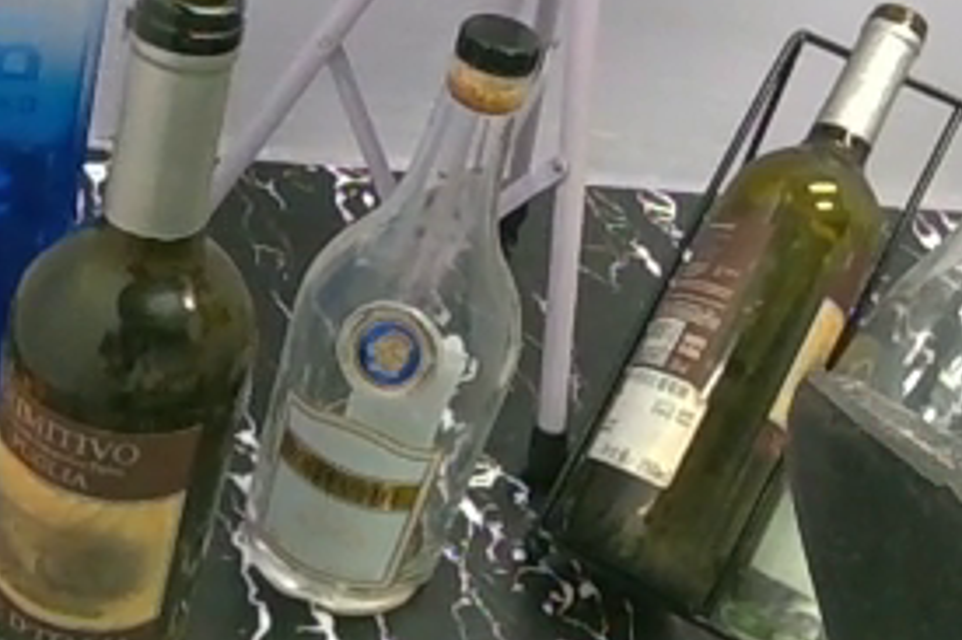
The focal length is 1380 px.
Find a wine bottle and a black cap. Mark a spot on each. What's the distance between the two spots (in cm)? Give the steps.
Wine bottle: pixel (683, 452), depth: about 57.5 cm
Black cap: pixel (494, 47), depth: about 45.8 cm
Gap across the image: about 17.7 cm
Depth gap = 57.5 - 45.8 = 11.7 cm
Straight-line distance = sqrt(gap across the image^2 + depth gap^2) = sqrt(17.7^2 + 11.7^2) = 21.2 cm
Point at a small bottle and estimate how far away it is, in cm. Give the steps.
Pixel: (404, 344)
Opposite edges: (308, 276), (520, 347)
Span in pixels = sqrt((520 - 308)^2 + (347 - 276)^2) = 224 px
True span: about 8.4 cm
Distance = focal length * true span / span in pixels = 1380 * 8.4 / 224 = 51.8 cm
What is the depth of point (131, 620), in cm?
43.5
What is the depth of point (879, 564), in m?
0.123
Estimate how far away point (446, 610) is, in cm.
58.7
